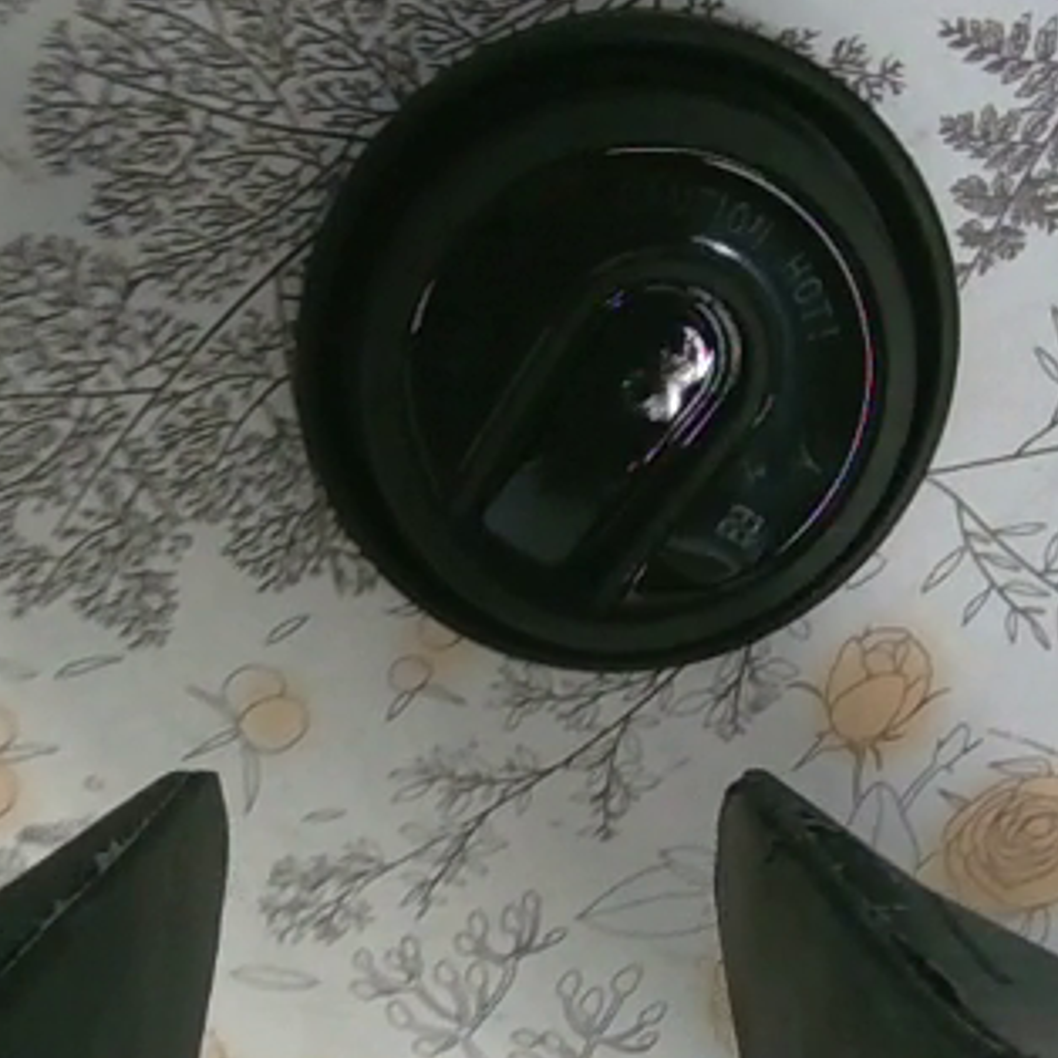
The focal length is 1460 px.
the black lid how wide
(in metres)
Answer:
0.088 metres wide.
